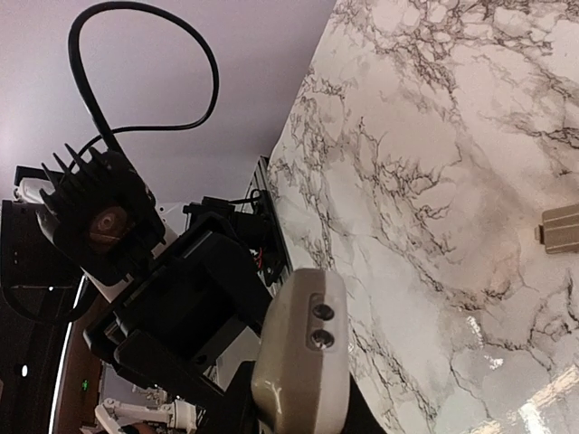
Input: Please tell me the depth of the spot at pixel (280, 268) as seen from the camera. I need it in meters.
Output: The camera is 0.473 m from the spot at pixel (280, 268).
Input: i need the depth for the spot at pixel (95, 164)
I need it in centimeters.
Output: The camera is 8.1 cm from the spot at pixel (95, 164).
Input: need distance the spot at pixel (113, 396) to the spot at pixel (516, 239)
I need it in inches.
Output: About 142.6 in apart.
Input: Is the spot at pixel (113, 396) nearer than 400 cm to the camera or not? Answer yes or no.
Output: Yes
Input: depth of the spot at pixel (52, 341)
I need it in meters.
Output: About 3.041 m from the camera.
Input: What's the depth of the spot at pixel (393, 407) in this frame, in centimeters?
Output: 21.0 cm or so.
